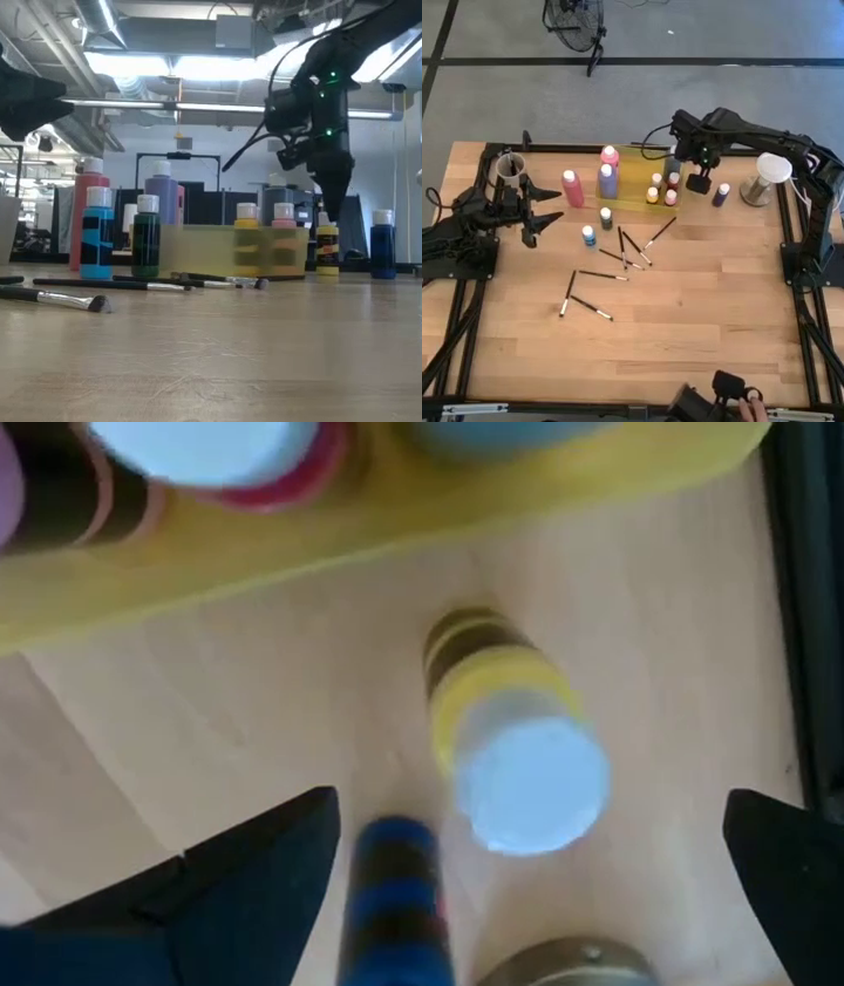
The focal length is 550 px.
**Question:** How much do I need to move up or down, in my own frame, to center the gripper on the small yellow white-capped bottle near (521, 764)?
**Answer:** Up by 0.6 inches.

